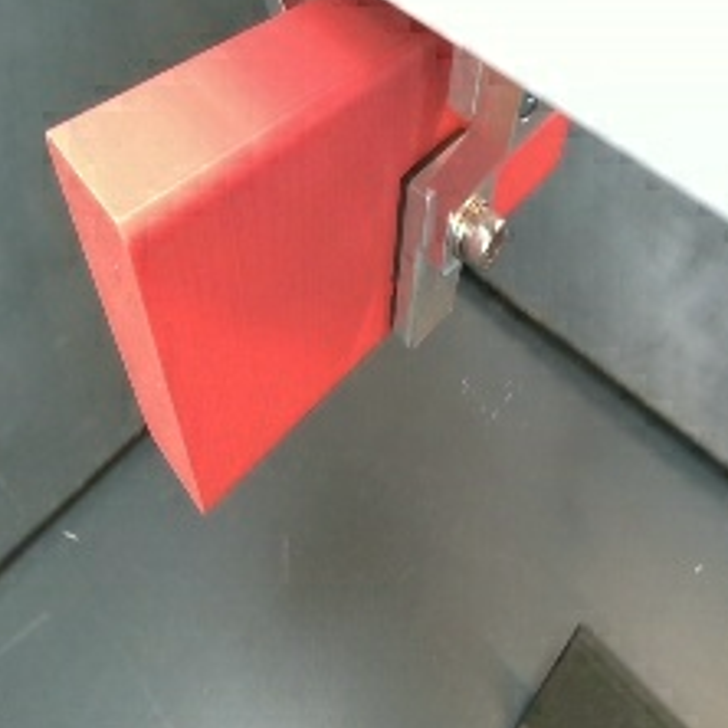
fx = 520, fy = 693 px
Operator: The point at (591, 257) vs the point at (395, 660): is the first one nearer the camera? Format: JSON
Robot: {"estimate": false}
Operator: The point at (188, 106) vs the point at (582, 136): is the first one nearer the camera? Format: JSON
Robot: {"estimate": true}
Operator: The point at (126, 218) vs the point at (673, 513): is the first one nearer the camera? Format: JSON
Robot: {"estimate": true}
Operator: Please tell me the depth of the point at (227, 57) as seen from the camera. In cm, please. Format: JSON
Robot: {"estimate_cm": 10.4}
